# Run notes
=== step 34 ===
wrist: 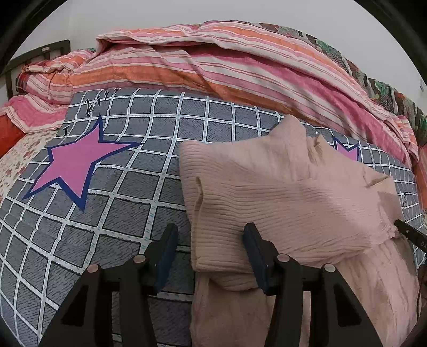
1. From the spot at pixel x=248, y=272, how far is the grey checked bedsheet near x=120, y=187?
13.4 cm
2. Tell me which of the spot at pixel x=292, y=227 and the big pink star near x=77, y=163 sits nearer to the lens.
The spot at pixel x=292, y=227
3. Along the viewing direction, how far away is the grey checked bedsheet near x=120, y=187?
14.4 cm
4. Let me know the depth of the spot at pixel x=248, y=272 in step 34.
8.9 cm
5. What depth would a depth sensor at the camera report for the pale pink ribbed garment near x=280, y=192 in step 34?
13.9 cm
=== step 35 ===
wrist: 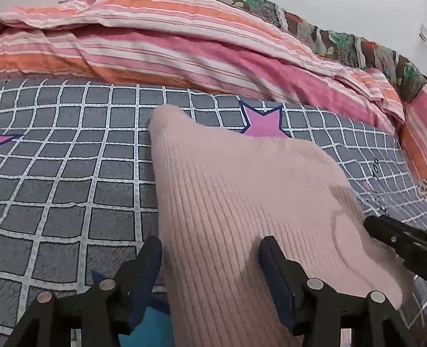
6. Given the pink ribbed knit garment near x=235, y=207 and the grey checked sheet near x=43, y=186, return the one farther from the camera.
The grey checked sheet
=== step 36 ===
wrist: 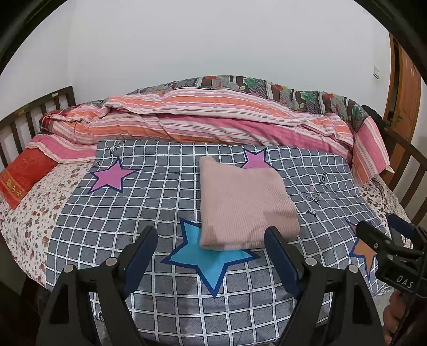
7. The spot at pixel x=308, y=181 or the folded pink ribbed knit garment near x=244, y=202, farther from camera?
The spot at pixel x=308, y=181
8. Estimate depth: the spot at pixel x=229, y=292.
22.8 cm
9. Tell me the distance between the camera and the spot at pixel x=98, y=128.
53.0 cm
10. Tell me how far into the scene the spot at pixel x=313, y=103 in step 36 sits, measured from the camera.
57.4 cm
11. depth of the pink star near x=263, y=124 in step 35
36.3 cm
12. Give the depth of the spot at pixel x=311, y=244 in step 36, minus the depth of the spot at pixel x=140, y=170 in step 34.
12.0 cm
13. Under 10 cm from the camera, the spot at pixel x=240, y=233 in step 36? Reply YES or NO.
NO
